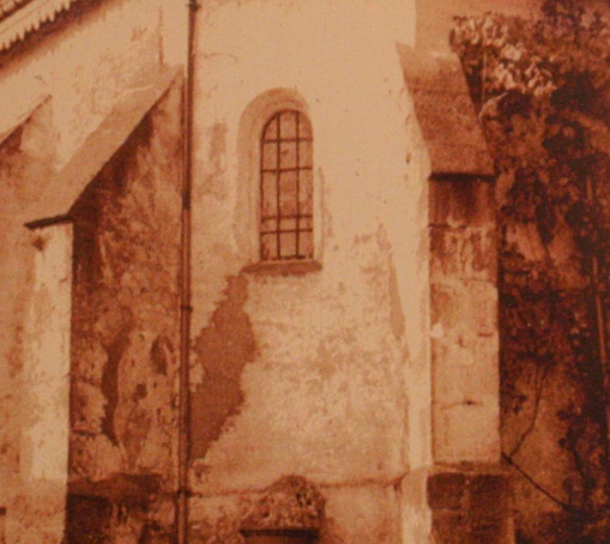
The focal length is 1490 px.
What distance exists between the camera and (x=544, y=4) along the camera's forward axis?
1650 cm

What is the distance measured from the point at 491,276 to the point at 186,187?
364 cm

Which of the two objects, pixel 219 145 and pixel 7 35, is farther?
pixel 7 35

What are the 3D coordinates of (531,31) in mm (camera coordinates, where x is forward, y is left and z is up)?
(15898, -2427, 2574)

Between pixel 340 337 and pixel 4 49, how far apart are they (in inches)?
281

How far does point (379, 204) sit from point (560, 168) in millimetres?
2474

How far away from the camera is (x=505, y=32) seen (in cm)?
1551

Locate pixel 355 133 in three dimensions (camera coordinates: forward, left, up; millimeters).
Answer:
(15242, -515, 1416)

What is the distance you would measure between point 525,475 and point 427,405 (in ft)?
7.96

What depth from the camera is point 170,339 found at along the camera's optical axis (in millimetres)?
15355

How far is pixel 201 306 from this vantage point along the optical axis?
611 inches

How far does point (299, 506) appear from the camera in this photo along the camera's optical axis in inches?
579

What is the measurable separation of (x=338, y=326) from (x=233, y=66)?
122 inches

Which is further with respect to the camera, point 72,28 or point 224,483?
point 72,28

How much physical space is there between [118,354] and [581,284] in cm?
516

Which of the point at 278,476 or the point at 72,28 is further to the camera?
the point at 72,28

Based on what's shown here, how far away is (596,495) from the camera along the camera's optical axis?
52.8 ft

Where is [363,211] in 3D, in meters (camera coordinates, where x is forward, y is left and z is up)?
(15.07, -0.59, 0.61)

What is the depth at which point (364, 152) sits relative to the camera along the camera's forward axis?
49.7 feet

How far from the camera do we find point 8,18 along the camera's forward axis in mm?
19151

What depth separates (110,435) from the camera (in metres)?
14.7
